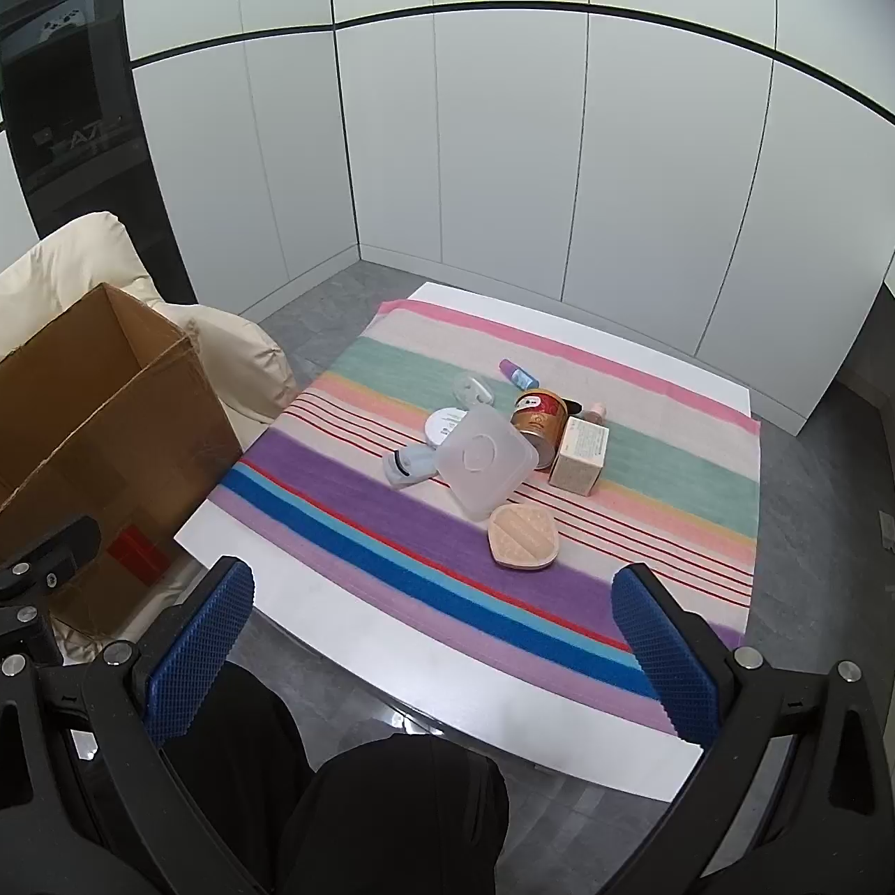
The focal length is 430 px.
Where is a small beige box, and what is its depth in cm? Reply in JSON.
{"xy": [579, 452], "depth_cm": 37.8}
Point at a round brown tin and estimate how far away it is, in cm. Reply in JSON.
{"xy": [540, 418], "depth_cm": 40.4}
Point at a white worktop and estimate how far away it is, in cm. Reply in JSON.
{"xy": [303, 599], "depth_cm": 35.0}
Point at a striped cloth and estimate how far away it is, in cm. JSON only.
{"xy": [358, 517], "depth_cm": 40.2}
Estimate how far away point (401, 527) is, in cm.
39.5
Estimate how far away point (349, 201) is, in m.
1.511
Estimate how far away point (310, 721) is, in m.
0.639
